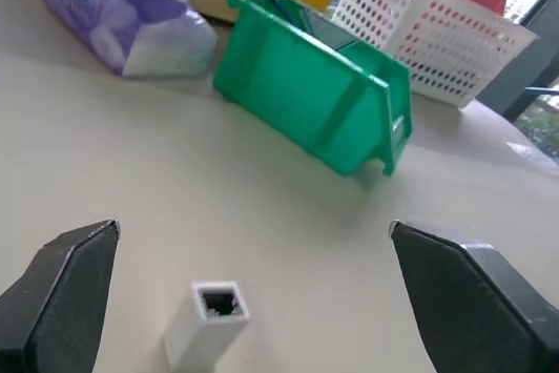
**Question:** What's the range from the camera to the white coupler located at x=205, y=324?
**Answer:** 0.14m

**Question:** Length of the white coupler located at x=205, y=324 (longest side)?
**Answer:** 0.04m

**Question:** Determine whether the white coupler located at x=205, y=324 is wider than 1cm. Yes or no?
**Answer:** yes

